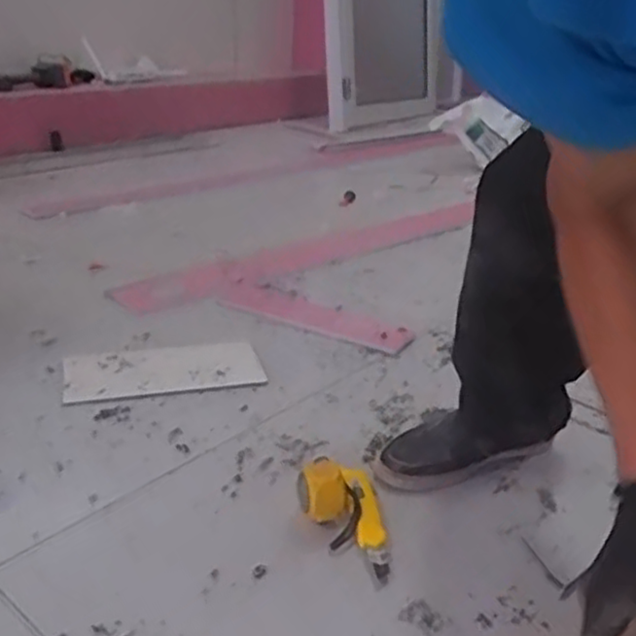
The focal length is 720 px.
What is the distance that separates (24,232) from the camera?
4.214 ft

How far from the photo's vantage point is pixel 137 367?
102.0 cm

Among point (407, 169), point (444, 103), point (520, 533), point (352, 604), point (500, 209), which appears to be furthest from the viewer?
point (444, 103)

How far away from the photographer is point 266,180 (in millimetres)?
1805

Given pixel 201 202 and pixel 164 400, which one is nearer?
pixel 164 400

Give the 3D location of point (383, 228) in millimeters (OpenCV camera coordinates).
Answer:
(146, -201, 1613)

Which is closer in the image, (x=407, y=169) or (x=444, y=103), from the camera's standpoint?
(x=407, y=169)

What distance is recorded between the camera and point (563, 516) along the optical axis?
2.627 feet

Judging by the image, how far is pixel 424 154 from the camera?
196.8cm

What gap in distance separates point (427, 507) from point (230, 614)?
0.257 meters

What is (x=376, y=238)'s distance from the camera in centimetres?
154.7

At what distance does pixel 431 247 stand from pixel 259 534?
88.0cm

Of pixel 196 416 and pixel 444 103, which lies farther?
pixel 444 103

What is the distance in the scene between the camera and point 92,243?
1403 millimetres

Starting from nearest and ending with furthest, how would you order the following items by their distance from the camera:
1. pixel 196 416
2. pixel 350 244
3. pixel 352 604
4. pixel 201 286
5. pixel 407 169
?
pixel 352 604
pixel 196 416
pixel 201 286
pixel 350 244
pixel 407 169

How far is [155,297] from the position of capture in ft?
4.001

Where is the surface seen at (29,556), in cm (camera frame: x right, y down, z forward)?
(-27.5, 22.8, 69.9)

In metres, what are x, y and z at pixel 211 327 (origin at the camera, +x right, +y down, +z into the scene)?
(-0.170, 0.015, 1.160)

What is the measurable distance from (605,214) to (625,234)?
0.021 m

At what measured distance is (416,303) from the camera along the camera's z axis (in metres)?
1.256

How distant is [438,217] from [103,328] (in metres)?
0.862

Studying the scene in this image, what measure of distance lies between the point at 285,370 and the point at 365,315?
0.752ft

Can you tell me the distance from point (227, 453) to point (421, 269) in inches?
25.44
